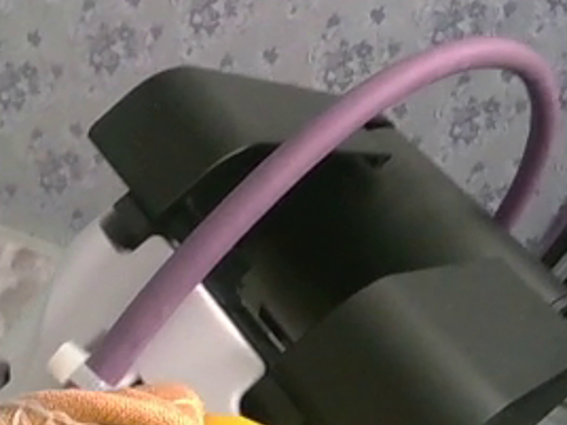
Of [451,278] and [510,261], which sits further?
[510,261]

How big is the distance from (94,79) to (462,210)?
0.492m

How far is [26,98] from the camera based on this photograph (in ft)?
2.156

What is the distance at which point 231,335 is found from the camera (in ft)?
0.486

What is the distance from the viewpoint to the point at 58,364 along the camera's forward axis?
153 mm

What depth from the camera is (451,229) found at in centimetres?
20.5

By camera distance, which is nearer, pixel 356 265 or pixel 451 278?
pixel 451 278

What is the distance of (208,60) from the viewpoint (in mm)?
646

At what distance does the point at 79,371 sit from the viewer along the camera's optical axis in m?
0.150

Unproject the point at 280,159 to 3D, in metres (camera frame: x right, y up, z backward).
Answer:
(-0.001, 0.010, -0.153)

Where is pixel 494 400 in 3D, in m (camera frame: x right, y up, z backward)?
(0.033, -0.029, -0.137)

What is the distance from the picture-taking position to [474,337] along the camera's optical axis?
0.150m

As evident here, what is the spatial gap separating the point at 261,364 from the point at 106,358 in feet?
0.091

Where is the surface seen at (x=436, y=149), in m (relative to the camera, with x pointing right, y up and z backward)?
(0.125, 0.053, -0.706)

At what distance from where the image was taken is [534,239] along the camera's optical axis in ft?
2.525

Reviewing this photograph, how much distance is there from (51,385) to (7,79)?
0.543 metres

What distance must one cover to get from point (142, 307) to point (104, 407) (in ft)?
0.211

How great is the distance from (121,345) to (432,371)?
53mm

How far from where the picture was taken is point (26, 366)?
0.160 m

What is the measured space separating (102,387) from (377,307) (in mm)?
50
